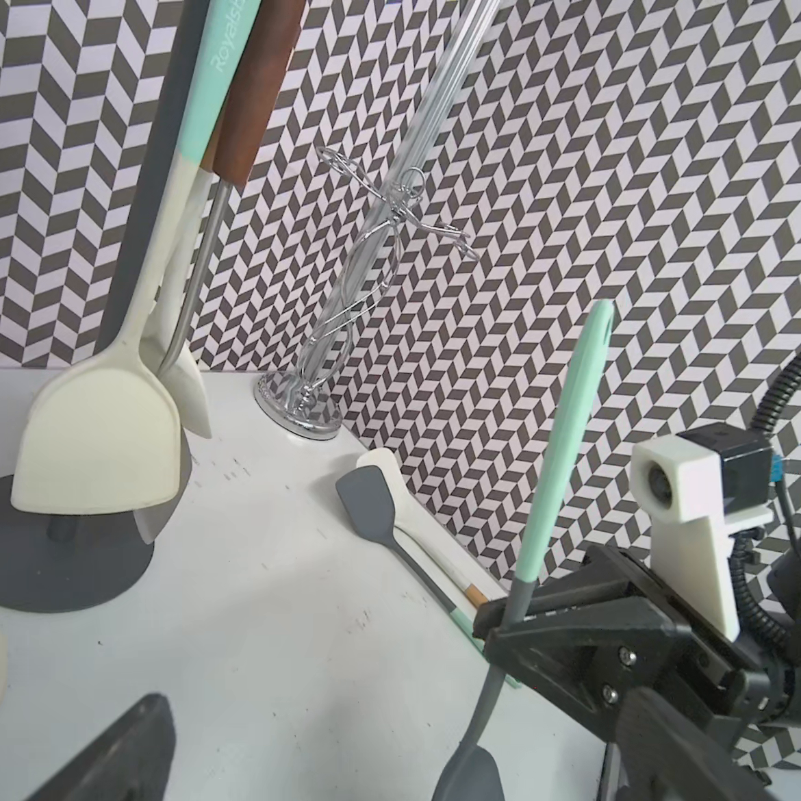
hmm, the spatula at (469, 794)... left of my hand or right?
=> Right
How far forward until the jaws are level with the spatula at (469, 794)?
=> About 8.6 centimeters
The spatula at (469, 794): how far above or below the gripper axis, as the wrist camera sees it?
=> 19.6 centimeters down
